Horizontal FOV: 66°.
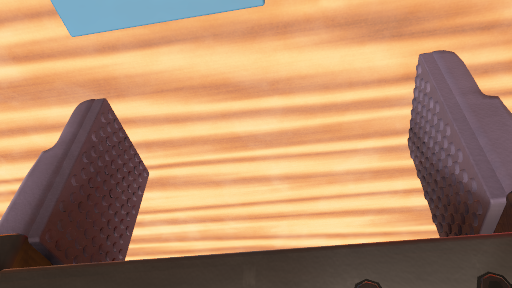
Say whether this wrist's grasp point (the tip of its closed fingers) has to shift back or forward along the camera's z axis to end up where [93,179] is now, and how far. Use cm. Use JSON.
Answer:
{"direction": "back", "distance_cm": 1.9}

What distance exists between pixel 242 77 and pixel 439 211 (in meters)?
0.271

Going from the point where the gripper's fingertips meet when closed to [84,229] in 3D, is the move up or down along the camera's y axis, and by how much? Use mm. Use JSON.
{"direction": "down", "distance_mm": 30}

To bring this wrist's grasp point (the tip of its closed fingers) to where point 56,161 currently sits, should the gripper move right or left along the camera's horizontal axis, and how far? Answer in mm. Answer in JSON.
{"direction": "left", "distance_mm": 56}

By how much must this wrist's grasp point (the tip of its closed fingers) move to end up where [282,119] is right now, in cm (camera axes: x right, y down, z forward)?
(2.4, -1.7, 26.4)

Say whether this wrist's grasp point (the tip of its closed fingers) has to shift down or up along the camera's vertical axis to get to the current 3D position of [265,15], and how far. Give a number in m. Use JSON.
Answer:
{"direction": "up", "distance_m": 0.096}

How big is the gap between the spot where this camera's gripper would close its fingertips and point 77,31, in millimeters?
205

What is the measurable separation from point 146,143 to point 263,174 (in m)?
0.136

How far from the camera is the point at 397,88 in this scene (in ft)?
1.195

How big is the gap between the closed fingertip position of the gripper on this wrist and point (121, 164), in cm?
4.9

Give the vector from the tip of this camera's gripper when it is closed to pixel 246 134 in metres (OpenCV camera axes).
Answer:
(-0.012, -0.003, 0.280)

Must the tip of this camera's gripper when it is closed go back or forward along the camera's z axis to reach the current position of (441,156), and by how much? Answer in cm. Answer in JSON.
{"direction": "back", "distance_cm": 3.2}

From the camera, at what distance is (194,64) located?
0.351m

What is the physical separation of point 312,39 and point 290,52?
0.86 inches

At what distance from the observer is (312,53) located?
0.340 m

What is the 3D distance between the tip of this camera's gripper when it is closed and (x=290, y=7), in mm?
207

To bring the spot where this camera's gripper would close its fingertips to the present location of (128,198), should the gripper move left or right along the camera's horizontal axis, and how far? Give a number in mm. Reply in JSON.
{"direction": "left", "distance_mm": 45}

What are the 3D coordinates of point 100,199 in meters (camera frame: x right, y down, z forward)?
(-0.046, 0.016, 0.115)

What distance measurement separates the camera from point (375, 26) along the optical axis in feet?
1.051

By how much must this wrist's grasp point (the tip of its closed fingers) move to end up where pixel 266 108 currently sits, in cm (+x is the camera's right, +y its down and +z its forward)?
(0.8, -2.8, 25.4)
